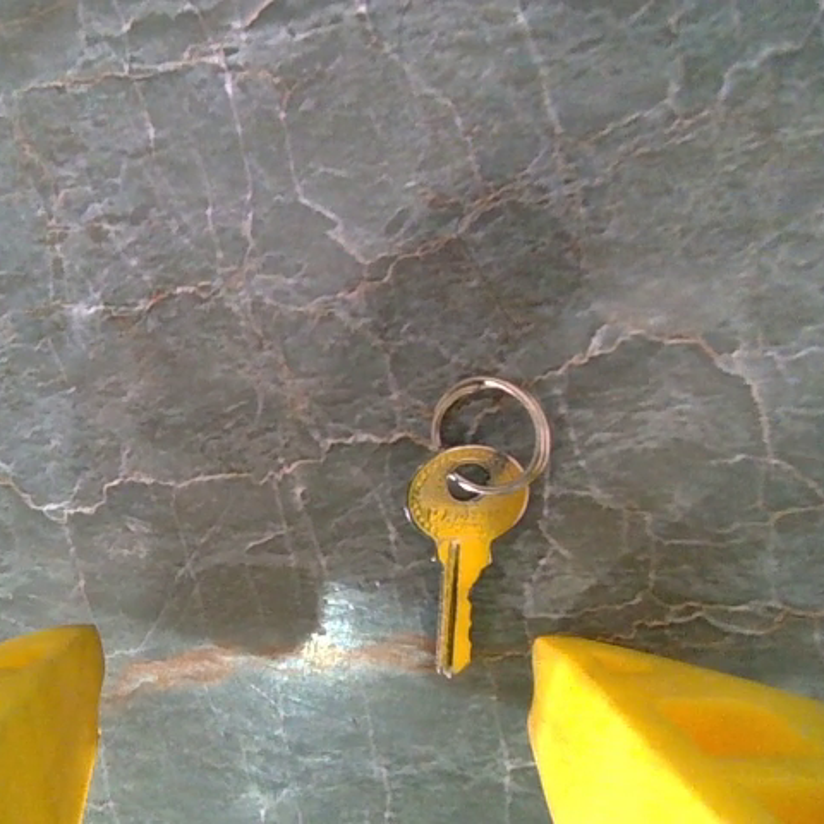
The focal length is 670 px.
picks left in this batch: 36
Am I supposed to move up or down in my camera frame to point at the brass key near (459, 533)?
up
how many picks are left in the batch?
There are 36 picks left in the batch.
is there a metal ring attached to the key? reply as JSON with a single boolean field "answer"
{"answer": true}
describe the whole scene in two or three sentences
A yellowish key on a silver split ring lies on a grey-green stone-look surface with pale and rusty veins. Two yellow gripper fingers poke in at the bottom left and bottom right corners. There's a bright light reflection on the surface to the left of the key's tip.
